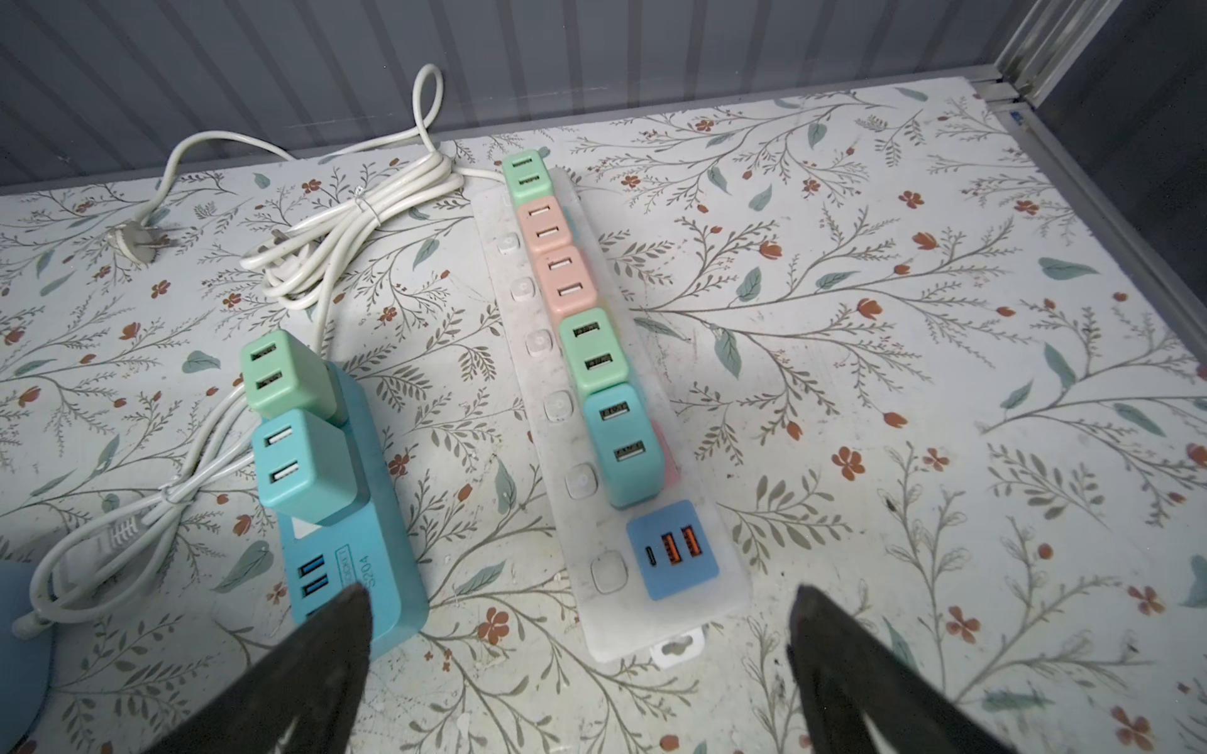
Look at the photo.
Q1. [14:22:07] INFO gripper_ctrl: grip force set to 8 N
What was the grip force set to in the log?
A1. 8 N

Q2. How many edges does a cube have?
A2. Twelve edges

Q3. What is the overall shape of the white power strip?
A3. A long, narrow rectangle

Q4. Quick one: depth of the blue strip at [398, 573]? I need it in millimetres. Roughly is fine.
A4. roughly 210mm

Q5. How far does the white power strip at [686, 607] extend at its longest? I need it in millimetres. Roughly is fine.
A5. roughly 264mm

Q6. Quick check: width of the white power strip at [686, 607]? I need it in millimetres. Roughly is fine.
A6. roughly 78mm

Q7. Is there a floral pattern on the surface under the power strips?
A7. Yes, there is

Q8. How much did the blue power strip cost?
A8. The photo doesn't show its price, so I can't tell.

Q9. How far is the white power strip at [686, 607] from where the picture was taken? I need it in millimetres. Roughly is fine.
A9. roughly 187mm

